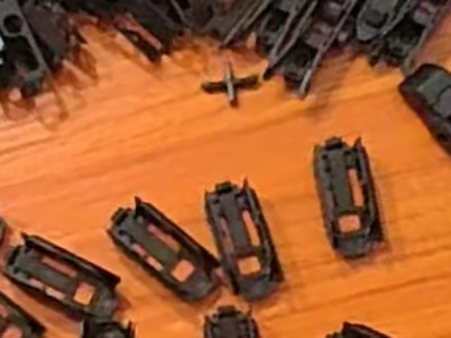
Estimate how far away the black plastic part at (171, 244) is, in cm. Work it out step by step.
Edges: (116, 210), (216, 292)
Physical size ≈ 5.3 cm
Size in the image = √((216 − 116)² + (292 − 210)²) = 129 px
Focal length ≈ 950 px
Depth = focal length × physical size ÷ size in the image = 950 × 5.3 ÷ 129 = 39.0 cm
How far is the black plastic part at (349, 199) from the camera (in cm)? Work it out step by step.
Edges: (335, 137), (361, 259)
Physical size ≈ 5.1 cm
Size in the image = √((361 − 335)² + (259 − 137)²) = 125 px
Depth = focal length × physical size ÷ size in the image = 950 × 5.1 ÷ 125 = 38.8 cm
